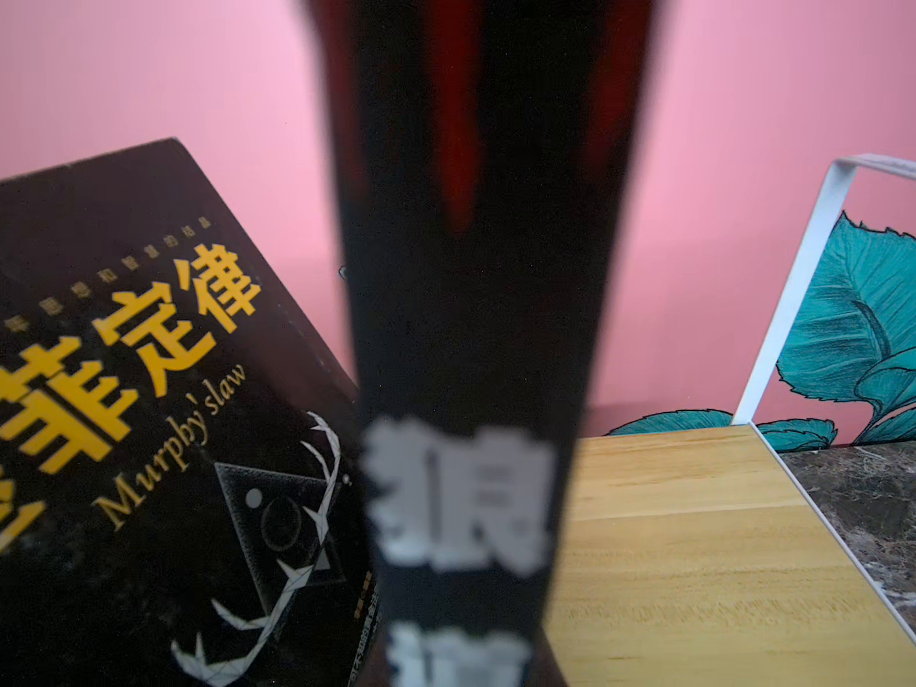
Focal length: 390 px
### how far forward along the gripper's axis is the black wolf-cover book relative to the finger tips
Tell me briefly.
It's 0.6 centimetres.

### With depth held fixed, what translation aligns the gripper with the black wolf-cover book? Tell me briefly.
Just 7.8 centimetres to the left and 0.8 centimetres up.

